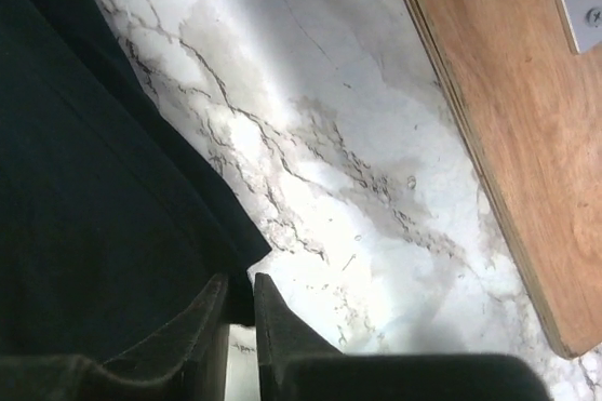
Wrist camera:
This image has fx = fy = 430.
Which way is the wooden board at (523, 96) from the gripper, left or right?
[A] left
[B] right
B
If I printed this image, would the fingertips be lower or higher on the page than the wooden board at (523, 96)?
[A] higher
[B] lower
B
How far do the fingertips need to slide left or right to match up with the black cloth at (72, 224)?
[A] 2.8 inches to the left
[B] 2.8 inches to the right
A
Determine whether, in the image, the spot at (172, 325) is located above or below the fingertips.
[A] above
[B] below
B
